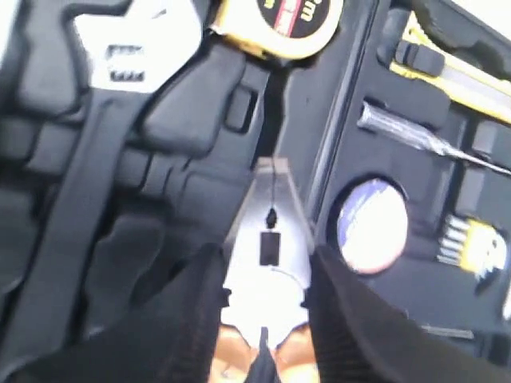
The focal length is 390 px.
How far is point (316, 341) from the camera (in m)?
0.102
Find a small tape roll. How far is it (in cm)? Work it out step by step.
Location: (373, 215)
Endpoints: (372, 179), (372, 273)
Size in pixels = 273 - 179 = 94 px
Actual size ≈ 5.5 cm
Distance = focal length * actual size / size in pixels = 390 * 5.5 / 94 = 22.8 cm
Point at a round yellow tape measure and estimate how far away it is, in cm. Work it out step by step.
Location: (291, 29)
Endpoints: (212, 29), (335, 29)
Size in pixels = 335 - 212 = 123 px
Actual size ≈ 6.1 cm
Distance = focal length * actual size / size in pixels = 390 * 6.1 / 123 = 19.3 cm
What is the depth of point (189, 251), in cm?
19.6
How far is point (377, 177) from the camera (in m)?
0.226
